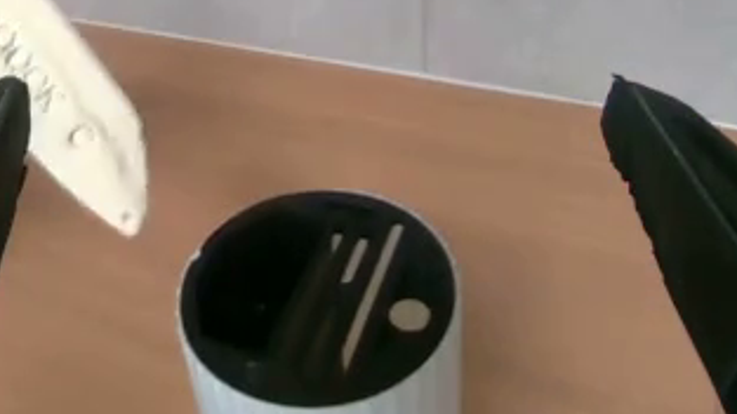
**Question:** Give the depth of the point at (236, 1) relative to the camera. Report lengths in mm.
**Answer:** Around 903 millimetres.

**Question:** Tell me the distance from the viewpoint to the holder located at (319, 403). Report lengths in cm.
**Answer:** Around 35.8 centimetres.

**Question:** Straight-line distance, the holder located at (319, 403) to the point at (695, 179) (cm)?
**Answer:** Around 27.3 centimetres.

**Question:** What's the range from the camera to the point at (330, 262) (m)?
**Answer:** Around 0.418 metres.

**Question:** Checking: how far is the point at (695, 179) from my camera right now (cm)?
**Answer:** Around 11.0 centimetres.

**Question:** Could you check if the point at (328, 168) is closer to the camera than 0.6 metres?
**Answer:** No.

